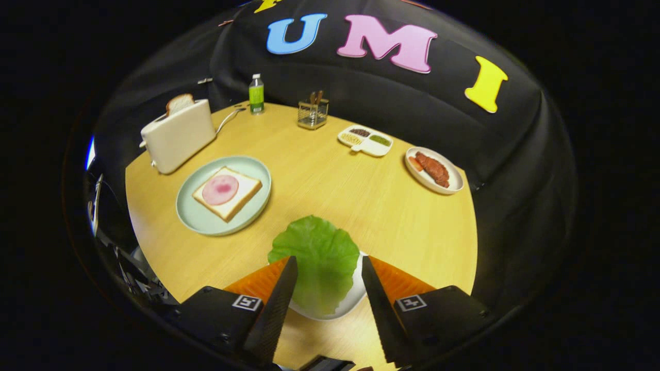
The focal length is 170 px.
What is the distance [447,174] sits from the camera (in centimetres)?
41.2

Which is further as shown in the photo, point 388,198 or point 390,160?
point 390,160

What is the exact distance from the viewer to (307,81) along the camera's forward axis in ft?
1.91

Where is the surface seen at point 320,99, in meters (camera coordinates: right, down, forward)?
(-0.042, -0.304, 0.415)

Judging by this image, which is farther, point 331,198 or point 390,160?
point 390,160

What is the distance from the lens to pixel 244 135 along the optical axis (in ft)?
1.55

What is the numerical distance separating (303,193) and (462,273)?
375mm

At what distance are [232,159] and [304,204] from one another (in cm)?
20.3

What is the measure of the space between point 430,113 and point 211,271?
795 millimetres

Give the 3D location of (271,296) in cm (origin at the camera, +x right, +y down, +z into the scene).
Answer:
(-3.8, 7.1, 7.8)

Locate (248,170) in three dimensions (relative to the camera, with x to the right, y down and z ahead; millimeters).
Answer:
(-186, -54, 325)

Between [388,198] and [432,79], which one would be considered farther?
[432,79]

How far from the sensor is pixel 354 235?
0.27 meters

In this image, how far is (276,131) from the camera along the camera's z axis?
511 millimetres

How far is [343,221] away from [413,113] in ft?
1.80

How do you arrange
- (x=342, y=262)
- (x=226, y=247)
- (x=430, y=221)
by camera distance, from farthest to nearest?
1. (x=430, y=221)
2. (x=226, y=247)
3. (x=342, y=262)

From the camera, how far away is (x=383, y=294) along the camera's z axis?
0.08 m

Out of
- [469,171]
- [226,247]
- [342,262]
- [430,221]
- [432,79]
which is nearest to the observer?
[342,262]

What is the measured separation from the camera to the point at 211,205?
0.759 ft

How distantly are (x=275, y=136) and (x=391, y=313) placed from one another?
0.55 meters

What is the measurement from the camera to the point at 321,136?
1.674 feet

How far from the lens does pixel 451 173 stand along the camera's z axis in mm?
448

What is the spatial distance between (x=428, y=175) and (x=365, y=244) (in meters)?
0.31
